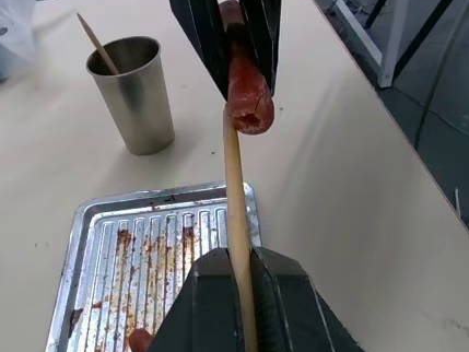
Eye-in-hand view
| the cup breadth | 5.1 centimeters |
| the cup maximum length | 9.8 centimeters |
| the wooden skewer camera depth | 11.0 centimeters |
